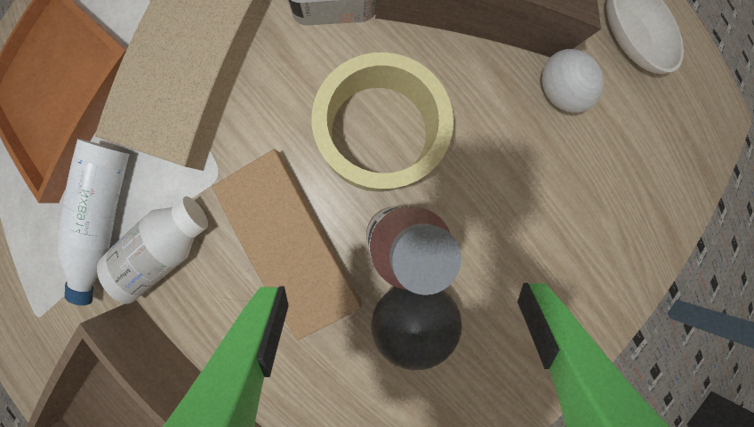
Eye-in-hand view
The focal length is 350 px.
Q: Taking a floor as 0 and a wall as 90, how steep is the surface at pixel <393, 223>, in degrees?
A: 70°
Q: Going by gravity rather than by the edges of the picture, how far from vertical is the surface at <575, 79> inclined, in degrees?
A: 54°
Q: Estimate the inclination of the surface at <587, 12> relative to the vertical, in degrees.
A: 90°
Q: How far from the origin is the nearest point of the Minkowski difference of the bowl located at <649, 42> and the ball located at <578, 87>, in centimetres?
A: 7 centimeters
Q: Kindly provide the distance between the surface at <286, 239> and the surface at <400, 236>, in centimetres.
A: 13 centimeters
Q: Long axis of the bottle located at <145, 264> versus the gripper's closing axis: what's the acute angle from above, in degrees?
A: 34°
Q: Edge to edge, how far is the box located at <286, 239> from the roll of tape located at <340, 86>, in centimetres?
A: 3 centimeters
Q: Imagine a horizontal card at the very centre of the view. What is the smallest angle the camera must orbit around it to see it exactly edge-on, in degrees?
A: 87°
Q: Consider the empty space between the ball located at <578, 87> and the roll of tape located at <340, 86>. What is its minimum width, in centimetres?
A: 10 centimeters
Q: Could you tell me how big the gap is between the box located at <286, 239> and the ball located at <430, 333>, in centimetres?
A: 1 centimeter
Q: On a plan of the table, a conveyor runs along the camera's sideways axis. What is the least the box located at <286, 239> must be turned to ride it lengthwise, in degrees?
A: 61°
